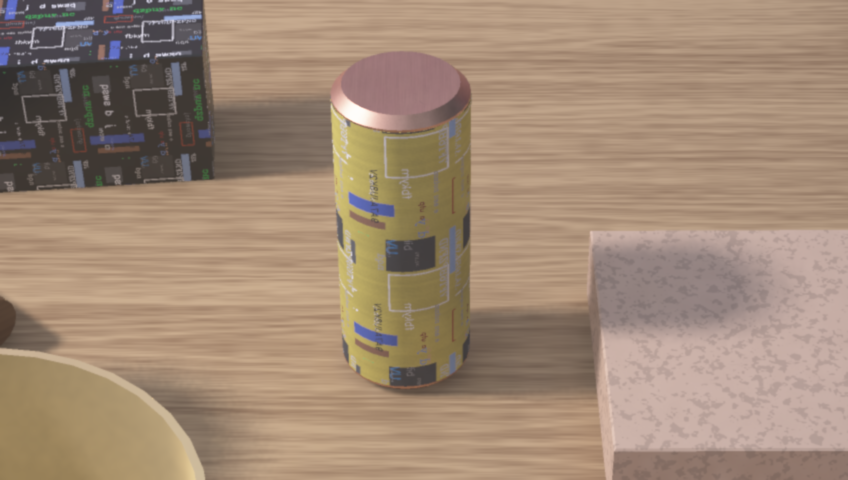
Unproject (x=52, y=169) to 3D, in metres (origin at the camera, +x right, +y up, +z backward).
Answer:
(-0.174, 0.033, -0.862)

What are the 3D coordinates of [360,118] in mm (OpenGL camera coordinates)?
(-23, 45, -677)

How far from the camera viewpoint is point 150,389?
0.756 metres

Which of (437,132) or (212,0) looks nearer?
(437,132)

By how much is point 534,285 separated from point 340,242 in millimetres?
118

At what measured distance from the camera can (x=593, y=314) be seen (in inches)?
30.20

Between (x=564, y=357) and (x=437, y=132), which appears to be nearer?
(x=437, y=132)

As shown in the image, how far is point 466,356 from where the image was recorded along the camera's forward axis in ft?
2.498

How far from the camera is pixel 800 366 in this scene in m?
0.711

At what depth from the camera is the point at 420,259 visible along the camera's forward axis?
0.710 metres

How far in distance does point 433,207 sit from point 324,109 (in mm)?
238

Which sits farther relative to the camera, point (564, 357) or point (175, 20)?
point (175, 20)

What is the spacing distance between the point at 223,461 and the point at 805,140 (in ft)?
1.130

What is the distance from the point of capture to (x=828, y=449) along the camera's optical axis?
67.5 centimetres

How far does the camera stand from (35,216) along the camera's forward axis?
0.853 meters

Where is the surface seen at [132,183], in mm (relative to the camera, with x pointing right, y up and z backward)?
(-138, 27, -871)

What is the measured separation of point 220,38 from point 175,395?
283 mm

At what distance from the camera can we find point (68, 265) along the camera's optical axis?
82.3 centimetres

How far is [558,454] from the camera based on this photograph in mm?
723

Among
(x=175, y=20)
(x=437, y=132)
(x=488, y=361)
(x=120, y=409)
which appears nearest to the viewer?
(x=120, y=409)

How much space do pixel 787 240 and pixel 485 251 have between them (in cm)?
13.6

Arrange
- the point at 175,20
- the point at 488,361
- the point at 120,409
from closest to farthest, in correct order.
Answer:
the point at 120,409 → the point at 488,361 → the point at 175,20

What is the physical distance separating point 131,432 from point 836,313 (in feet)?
0.950
